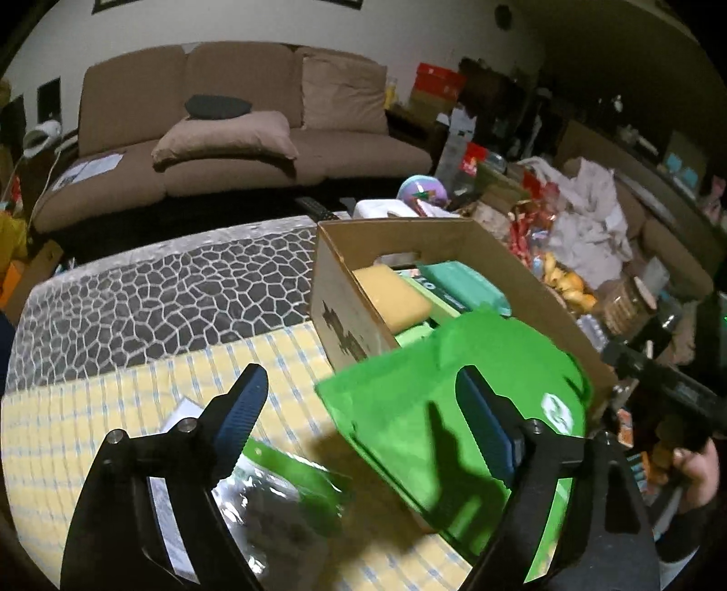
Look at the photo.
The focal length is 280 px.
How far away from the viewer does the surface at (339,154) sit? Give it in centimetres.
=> 107.3 cm
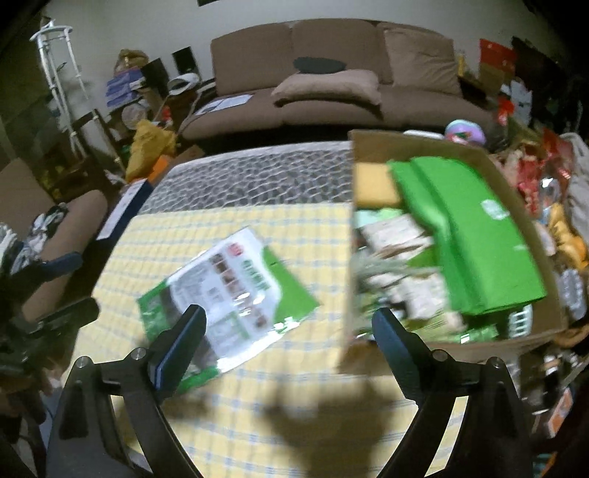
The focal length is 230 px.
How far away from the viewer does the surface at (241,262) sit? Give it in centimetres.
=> 37.8 cm
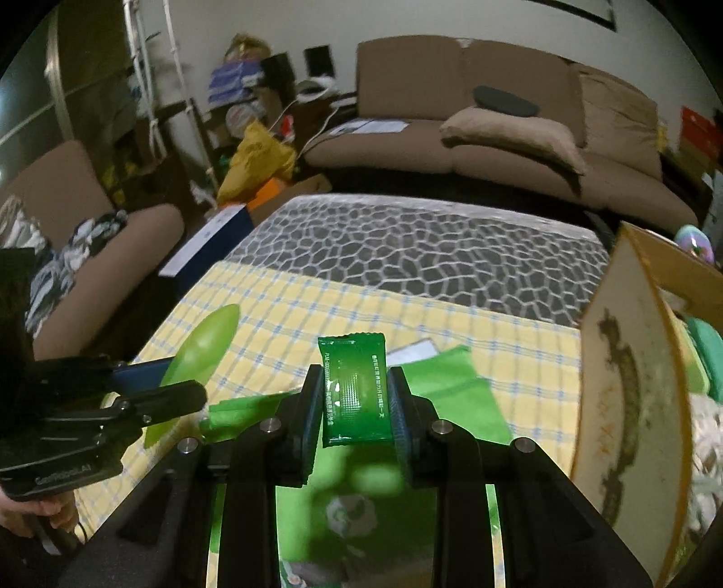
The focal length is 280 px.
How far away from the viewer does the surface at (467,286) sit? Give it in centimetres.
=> 35.7 cm
